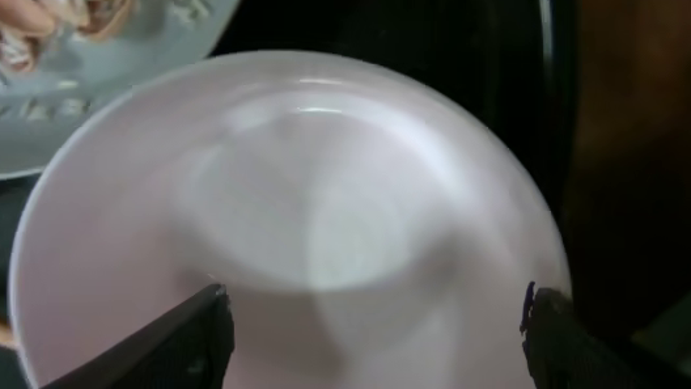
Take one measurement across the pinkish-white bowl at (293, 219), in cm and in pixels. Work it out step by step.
Physical size ~ 11.0 cm
Edge pixels: (21, 220), (552, 220)
Size in pixels = 552 - 21 = 531 px
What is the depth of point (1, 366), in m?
0.156
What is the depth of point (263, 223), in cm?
13.2
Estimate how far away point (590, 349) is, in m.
0.068
